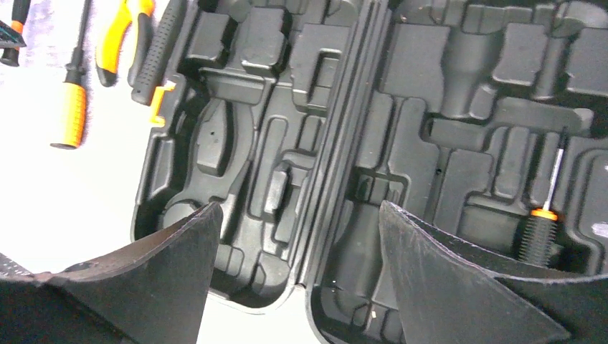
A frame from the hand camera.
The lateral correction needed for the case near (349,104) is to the right.
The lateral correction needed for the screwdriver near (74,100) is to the left.
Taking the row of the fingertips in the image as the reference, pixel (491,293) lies below it.
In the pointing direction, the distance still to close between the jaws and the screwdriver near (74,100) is 16.5 centimeters.
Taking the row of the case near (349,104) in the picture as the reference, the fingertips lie below it.
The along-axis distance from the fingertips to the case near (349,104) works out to 8.4 centimeters.
